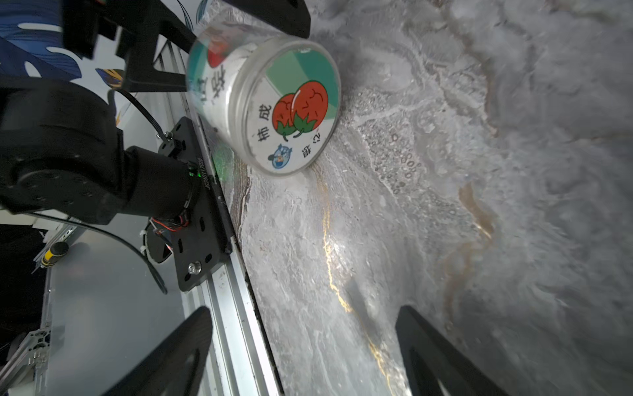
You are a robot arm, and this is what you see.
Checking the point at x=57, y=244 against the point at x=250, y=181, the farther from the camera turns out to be the point at x=57, y=244.
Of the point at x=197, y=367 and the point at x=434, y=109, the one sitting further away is the point at x=434, y=109.
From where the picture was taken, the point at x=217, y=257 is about 0.20 metres away.
